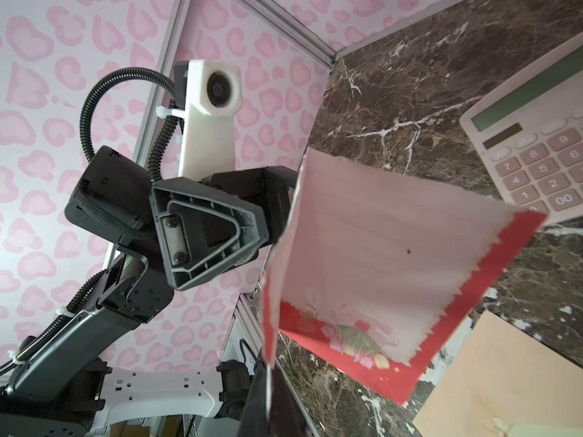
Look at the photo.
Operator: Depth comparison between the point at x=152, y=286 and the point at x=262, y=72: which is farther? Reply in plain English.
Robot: The point at x=262, y=72 sits farther back.
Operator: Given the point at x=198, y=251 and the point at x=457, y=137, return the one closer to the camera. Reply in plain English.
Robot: The point at x=198, y=251 is nearer.
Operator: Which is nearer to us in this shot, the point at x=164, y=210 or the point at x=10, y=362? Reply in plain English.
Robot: I'd say the point at x=164, y=210.
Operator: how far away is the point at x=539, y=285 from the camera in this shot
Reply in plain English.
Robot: Maybe 26.9 centimetres.
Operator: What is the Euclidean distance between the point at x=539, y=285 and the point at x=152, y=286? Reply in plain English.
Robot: Straight line: 38.7 centimetres.
